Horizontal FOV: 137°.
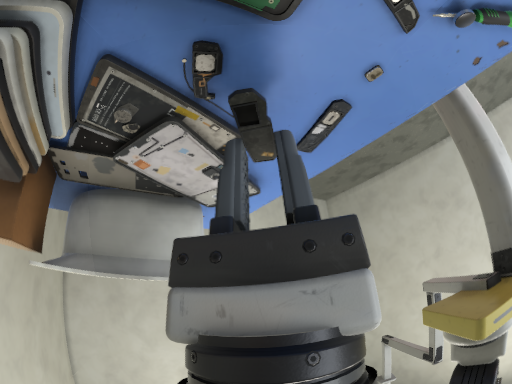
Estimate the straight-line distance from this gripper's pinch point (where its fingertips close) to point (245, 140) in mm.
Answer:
10

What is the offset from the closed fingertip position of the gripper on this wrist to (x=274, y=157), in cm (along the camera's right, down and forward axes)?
(1.0, 0.6, 1.5)

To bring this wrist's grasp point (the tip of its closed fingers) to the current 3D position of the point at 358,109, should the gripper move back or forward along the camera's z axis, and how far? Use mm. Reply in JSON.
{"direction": "forward", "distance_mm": 27}

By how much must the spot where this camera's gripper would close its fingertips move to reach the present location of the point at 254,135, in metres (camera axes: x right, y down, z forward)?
(-0.003, -0.003, -0.009)

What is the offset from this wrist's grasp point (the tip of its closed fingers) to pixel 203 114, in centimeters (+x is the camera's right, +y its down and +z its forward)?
(-3.9, -2.6, 1.3)

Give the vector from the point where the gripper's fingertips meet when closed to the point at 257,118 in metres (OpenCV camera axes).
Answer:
(-0.002, -0.010, -0.019)

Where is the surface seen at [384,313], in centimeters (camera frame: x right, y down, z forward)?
(135.4, 128.0, 171.2)

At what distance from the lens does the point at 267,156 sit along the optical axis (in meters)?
0.141

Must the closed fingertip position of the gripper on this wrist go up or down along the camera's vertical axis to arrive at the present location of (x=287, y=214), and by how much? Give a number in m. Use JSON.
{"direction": "down", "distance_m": 0.038}

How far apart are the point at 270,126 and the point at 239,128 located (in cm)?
1.7

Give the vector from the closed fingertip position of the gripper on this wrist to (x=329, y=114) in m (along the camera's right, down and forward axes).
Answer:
(0.056, -0.033, 0.028)

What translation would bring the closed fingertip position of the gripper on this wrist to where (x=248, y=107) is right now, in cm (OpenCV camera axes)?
(-0.6, -1.3, -2.7)

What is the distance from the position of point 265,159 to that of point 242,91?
61 mm

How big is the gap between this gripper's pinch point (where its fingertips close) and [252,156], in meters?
0.014

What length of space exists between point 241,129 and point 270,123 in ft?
0.053

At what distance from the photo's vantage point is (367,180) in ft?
7.274

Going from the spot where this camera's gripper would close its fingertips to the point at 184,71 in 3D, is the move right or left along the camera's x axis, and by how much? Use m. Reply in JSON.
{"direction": "left", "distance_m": 0.046}

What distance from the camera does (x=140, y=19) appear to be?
7.3 centimetres

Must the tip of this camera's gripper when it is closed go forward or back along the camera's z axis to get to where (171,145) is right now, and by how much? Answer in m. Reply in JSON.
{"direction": "forward", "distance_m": 0.032}

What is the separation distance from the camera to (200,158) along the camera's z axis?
18.2cm
